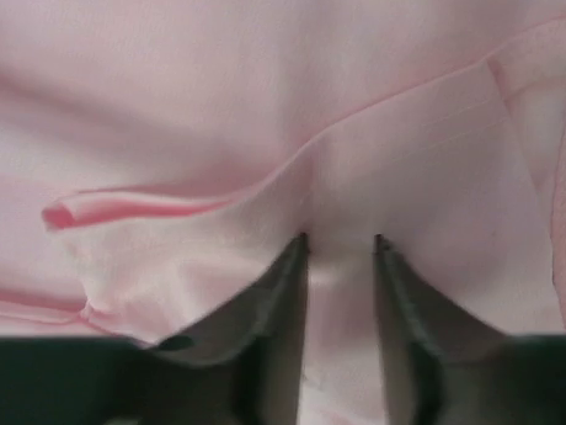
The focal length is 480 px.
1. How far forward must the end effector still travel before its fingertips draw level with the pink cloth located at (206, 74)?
4.5 cm
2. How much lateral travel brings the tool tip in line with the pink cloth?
left: 4.3 cm
